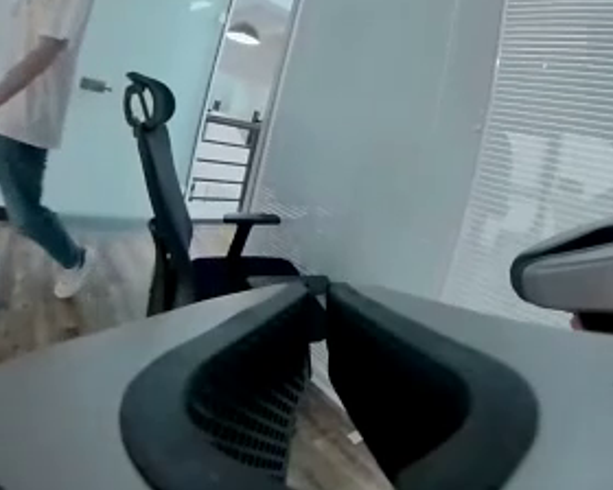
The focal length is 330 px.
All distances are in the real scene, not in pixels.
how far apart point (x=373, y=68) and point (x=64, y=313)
176.8 centimetres

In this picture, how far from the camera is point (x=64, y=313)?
141.8 centimetres

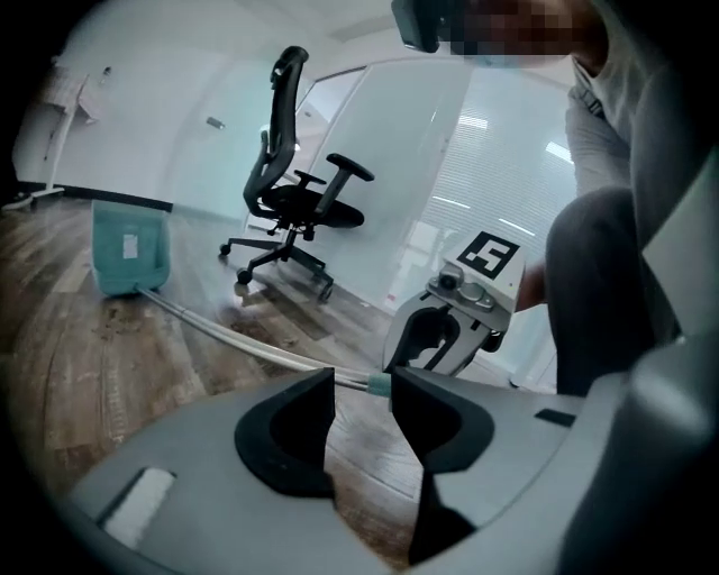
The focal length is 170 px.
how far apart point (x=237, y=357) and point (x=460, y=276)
42.6 centimetres

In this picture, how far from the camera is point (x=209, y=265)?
61.4 centimetres

